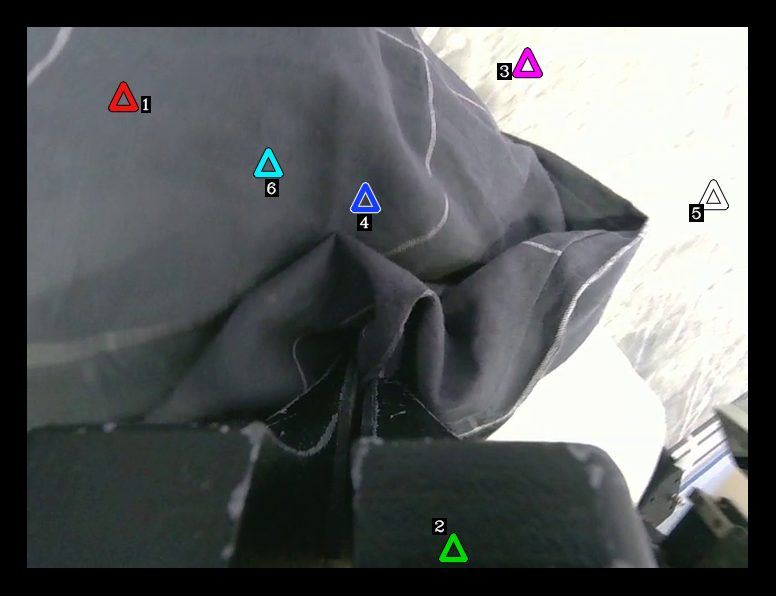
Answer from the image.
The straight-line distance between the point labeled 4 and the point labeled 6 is 3 centimeters.
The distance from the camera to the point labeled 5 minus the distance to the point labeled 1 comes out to 22 centimeters.
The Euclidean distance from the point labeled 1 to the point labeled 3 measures 19 centimeters.
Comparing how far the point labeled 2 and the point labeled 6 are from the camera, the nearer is the point labeled 2.
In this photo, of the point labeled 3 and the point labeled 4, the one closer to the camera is the point labeled 4.
